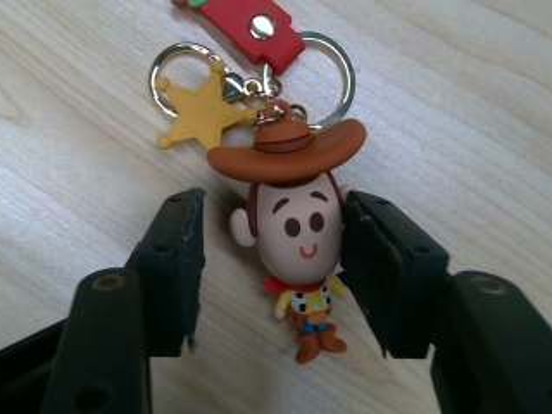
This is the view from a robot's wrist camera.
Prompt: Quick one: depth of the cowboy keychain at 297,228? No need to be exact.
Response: 8 cm

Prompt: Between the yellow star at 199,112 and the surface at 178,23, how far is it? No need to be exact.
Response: 3 cm

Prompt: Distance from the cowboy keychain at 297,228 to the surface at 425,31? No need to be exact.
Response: 9 cm

